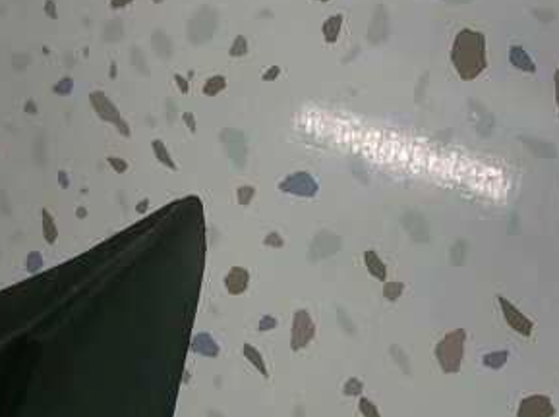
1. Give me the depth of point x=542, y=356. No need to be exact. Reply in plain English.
From the look of it, point x=542, y=356 is 29 cm from the camera.
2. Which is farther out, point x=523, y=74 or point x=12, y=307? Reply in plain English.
Out of point x=523, y=74 and point x=12, y=307, the one further from the camera is point x=523, y=74.
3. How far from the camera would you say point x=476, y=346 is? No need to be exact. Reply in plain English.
The estimated depth of point x=476, y=346 from the camera is 30 cm.
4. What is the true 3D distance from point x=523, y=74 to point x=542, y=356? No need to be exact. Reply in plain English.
The distance of point x=523, y=74 from point x=542, y=356 is about 11 cm.
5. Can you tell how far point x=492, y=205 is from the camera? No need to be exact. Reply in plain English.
Point x=492, y=205 lies at roughly 28 cm from the camera.
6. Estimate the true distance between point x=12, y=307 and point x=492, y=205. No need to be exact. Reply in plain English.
Point x=492, y=205 lies at a distance from point x=12, y=307 of about 22 cm.
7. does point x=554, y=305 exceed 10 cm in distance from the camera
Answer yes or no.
yes
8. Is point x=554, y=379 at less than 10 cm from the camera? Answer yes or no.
no
